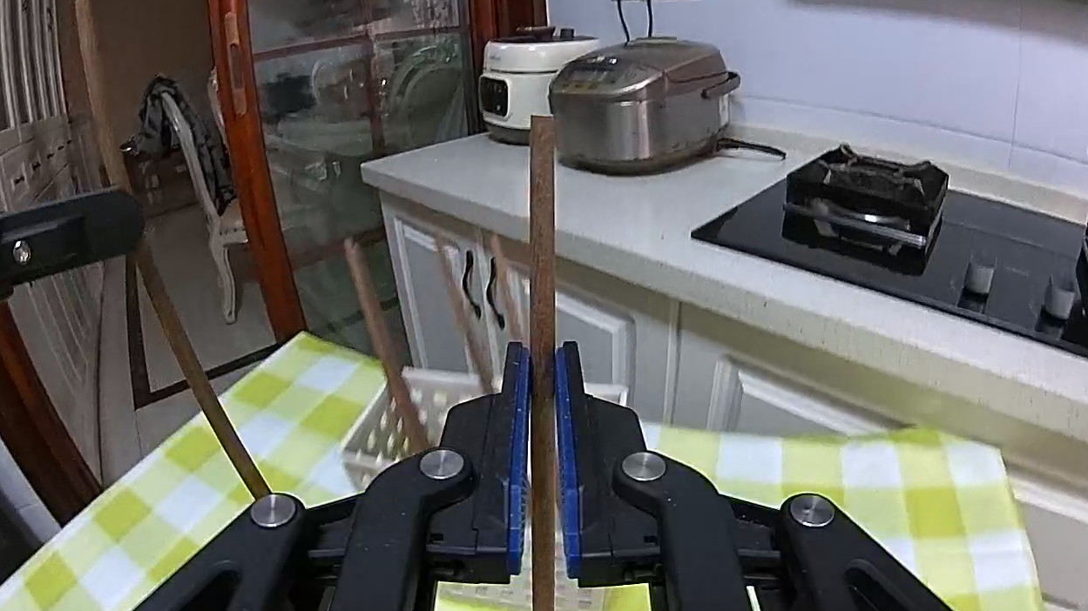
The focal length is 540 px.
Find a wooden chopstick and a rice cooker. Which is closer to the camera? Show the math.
Wooden chopstick: at (414, 430), depth: about 31.1 cm
Rice cooker: at (520, 64), depth: about 107.6 cm
Comparison: 31.1 < 107.6
Closer to the camera: wooden chopstick
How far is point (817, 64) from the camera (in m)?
0.916
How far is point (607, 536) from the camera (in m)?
0.070
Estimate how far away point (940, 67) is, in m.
0.728
